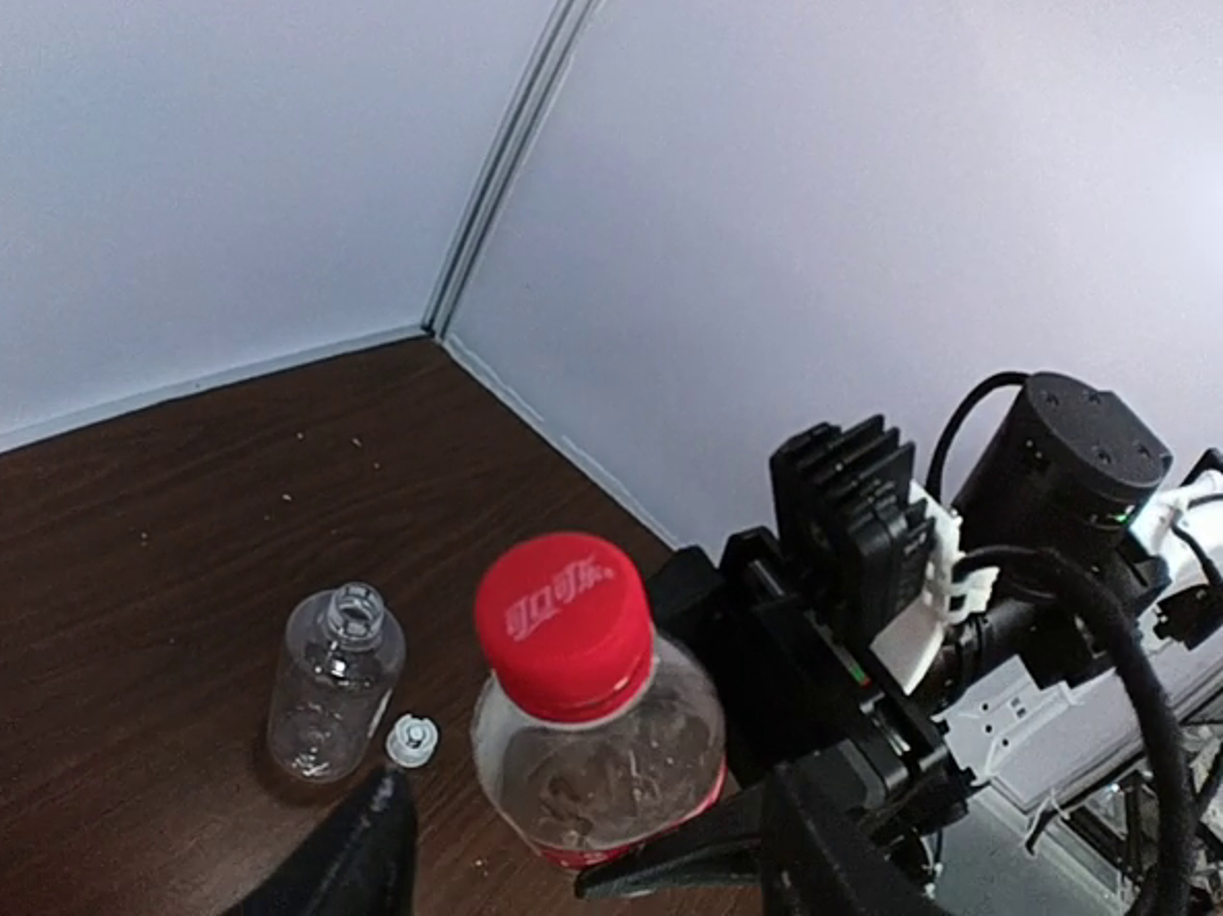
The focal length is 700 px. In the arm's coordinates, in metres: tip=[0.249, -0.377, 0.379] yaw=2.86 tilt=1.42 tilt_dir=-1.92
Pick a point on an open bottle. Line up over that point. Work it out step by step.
Open bottle: pixel (335, 673)
Where the gripper would land: below the image
Error right in the image: about -0.044 m
Error up in the image: about 0.158 m
Image right, in the arm's axes = (cos(yaw), sin(yaw)) = (cos(2.86), sin(2.86)) = (-0.961, 0.278)
Image up, in the arm's axes = (-sin(yaw), cos(yaw)) = (-0.278, -0.961)
Move = error right * image right + error up * image up = -0.044 * (-0.961, 0.278) + 0.158 * (-0.278, -0.961) = (-0.002, -0.164) m
Goal = tip + move = (0.249, -0.377) + (-0.002, -0.164) = (0.247, -0.541) m
Distance to move = sqrt((-0.002)^2 + (-0.164)^2) = 0.164 m
Already lined up (within 0.02 m)? 0.164 >= 0.02, so no
